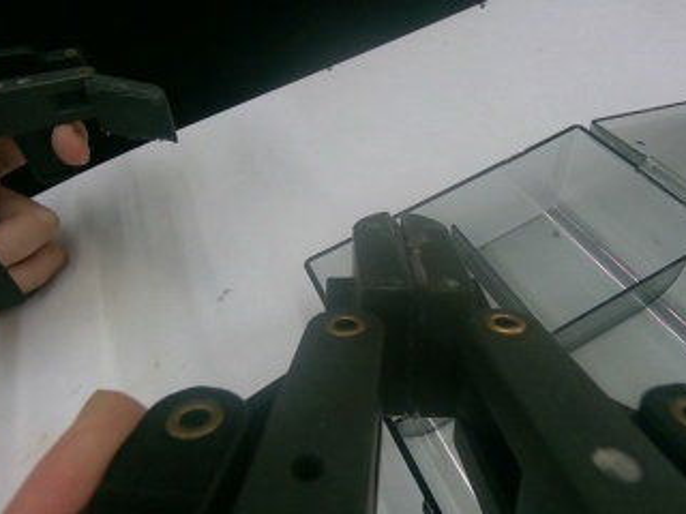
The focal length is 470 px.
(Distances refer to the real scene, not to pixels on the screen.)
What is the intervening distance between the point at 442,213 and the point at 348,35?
0.243 m

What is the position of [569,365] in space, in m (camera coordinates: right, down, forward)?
(0.031, 0.015, 0.061)

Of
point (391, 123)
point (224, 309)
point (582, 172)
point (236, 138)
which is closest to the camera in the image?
point (582, 172)

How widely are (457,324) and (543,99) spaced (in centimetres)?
22.8

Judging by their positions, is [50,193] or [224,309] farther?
[50,193]

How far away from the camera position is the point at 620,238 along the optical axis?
0.626ft

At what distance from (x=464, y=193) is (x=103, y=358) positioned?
0.591 ft

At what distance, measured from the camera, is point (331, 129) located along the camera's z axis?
288mm

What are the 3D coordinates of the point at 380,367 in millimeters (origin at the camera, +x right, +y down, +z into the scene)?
(5, 16, 66)

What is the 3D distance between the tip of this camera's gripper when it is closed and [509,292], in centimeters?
7.4

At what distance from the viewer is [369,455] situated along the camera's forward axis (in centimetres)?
5.0

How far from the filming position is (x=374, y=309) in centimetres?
8.4

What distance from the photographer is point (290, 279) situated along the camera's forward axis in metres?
0.225

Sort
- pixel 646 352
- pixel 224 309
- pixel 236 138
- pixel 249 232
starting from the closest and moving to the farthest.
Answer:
pixel 646 352, pixel 224 309, pixel 249 232, pixel 236 138

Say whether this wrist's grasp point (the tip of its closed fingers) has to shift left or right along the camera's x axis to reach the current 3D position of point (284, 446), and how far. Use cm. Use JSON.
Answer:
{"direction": "left", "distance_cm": 2.0}

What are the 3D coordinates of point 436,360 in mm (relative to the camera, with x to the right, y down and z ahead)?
(17, 19, 83)

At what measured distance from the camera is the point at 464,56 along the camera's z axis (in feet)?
1.001

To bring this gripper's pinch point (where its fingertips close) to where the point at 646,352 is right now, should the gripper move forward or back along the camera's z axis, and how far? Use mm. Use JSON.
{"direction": "forward", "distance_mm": 53}

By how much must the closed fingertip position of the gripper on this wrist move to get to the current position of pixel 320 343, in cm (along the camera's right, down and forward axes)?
(-1.7, 0.7, -4.1)

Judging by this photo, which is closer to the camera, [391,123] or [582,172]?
[582,172]

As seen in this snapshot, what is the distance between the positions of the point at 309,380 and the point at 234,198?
0.724 feet

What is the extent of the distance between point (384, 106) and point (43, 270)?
21.5 centimetres

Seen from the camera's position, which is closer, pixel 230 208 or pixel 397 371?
pixel 397 371

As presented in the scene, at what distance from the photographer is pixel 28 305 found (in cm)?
25.7

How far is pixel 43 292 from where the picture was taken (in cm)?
26.0

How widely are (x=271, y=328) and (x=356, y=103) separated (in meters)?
0.163

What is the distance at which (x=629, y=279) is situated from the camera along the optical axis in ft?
0.599
